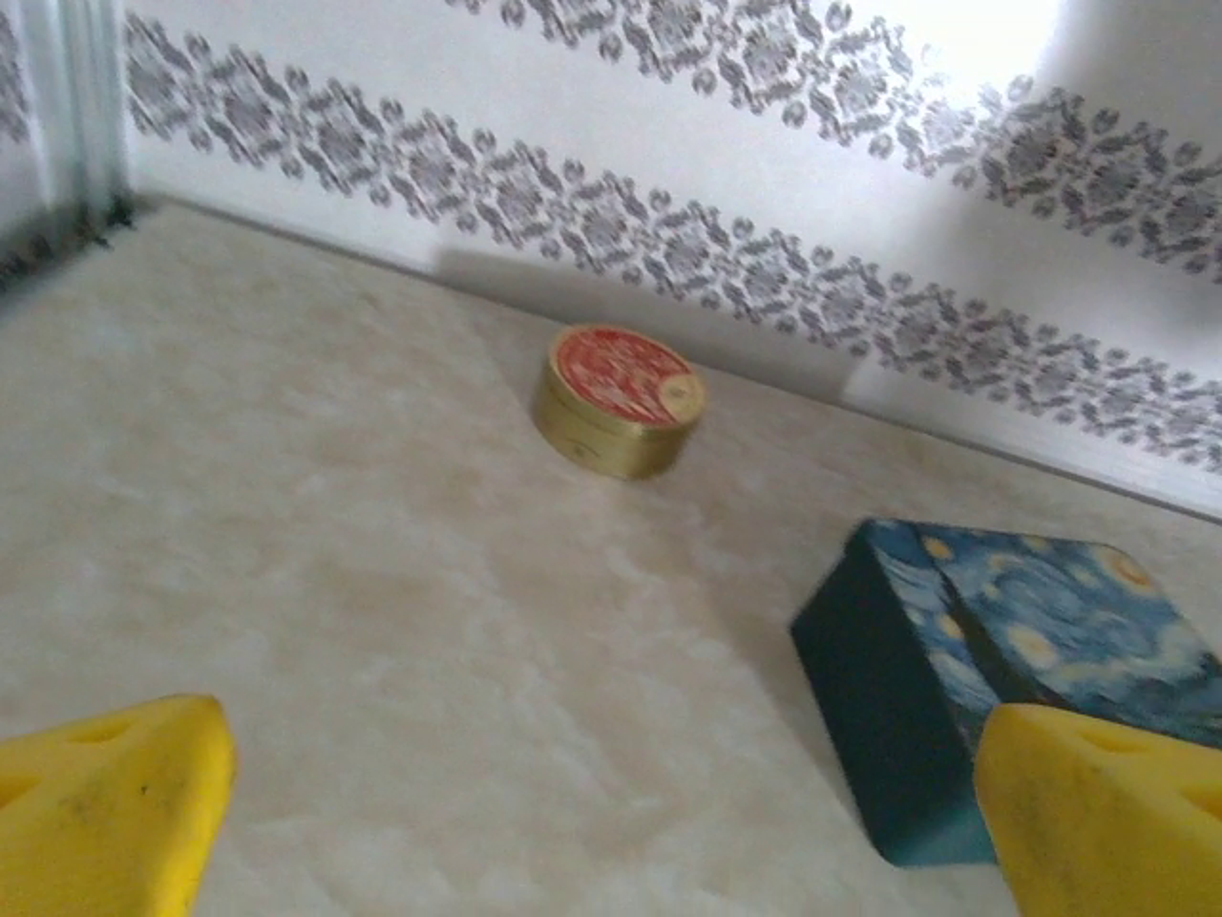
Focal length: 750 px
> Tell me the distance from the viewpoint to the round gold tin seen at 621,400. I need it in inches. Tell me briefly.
The round gold tin seen at 621,400 lies at roughly 16.6 inches from the camera.
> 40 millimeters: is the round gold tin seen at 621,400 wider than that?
yes
